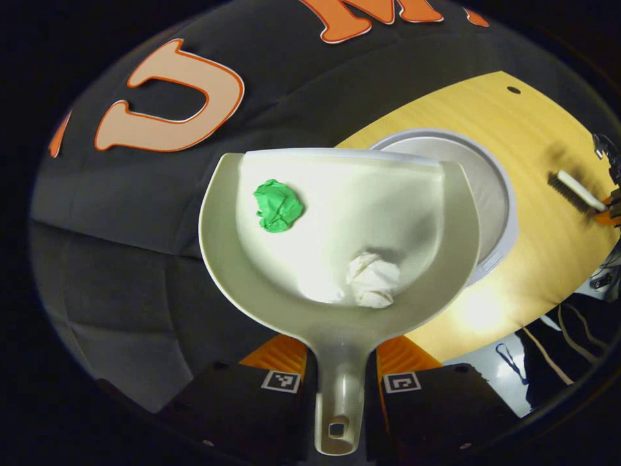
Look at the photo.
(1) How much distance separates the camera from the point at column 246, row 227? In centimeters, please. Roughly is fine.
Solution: 18 cm
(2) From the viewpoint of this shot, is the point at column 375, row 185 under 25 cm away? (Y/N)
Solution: Y
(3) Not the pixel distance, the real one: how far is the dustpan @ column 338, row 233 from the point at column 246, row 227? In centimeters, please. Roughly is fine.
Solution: 8 cm
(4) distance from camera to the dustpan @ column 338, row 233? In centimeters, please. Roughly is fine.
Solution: 17 cm
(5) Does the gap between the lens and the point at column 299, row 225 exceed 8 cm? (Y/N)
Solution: Y
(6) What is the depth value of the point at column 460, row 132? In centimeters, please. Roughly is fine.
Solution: 40 cm
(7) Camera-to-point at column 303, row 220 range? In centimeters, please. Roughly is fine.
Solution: 18 cm
